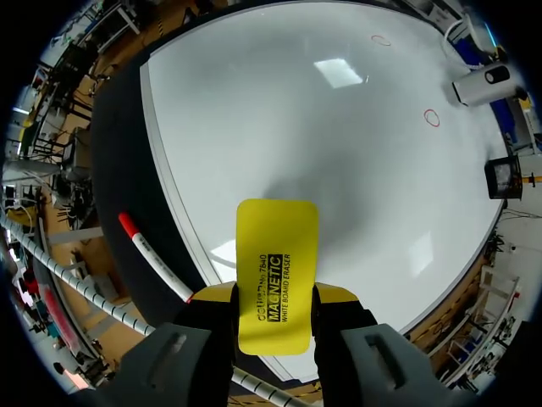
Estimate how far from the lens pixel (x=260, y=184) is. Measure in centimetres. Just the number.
16.4
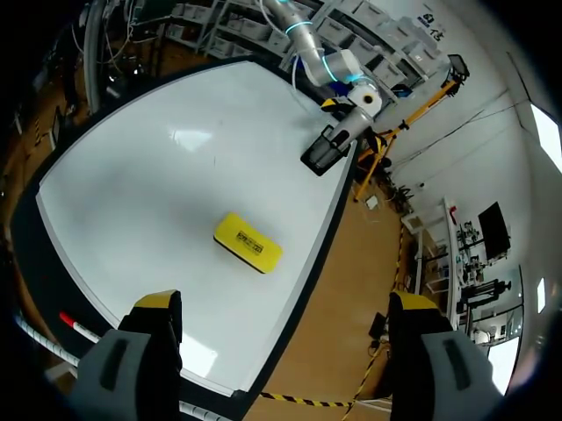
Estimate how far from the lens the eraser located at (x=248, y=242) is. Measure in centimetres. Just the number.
28.2
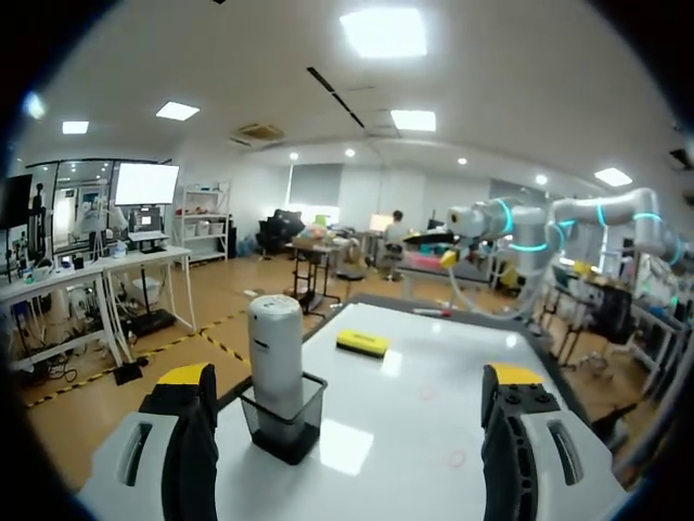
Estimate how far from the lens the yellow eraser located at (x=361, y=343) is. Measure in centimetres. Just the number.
46.6
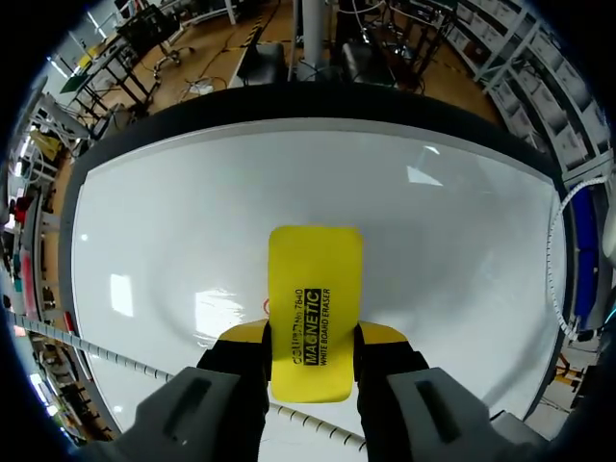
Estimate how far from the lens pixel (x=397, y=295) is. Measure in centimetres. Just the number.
14.1
